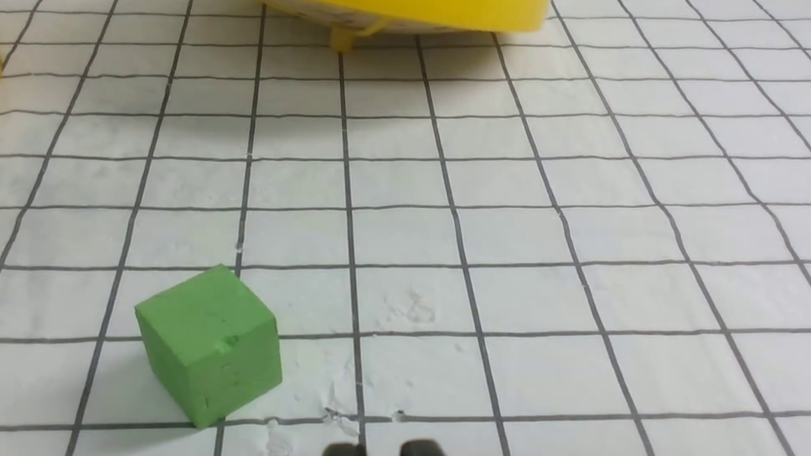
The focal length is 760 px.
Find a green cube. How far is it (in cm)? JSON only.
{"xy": [210, 354], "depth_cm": 23.9}
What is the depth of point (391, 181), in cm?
36.9
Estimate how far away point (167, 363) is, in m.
0.25
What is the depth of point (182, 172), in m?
0.37
